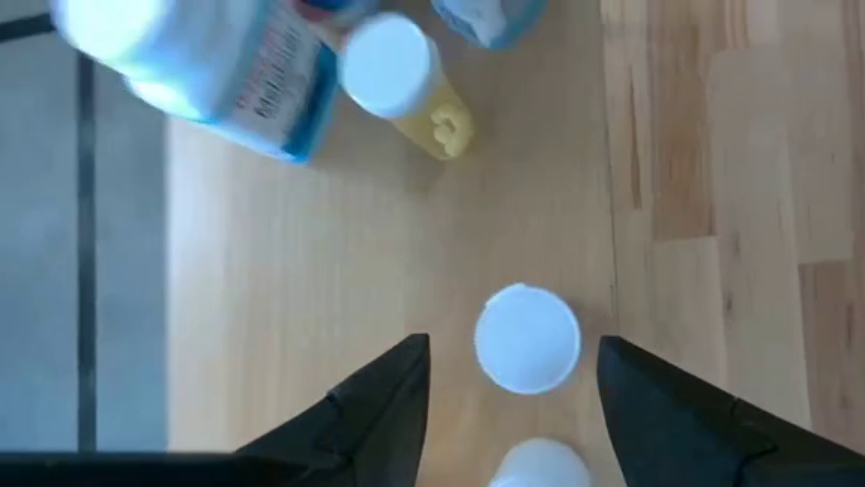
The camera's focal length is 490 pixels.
How deep is the yellowish bottle relative to the fingertips, in the gripper's pointing direction?
2.1 in
Is the gripper's aim off the yellowish bottle by no more than 1.5 in? (Y/N)
N
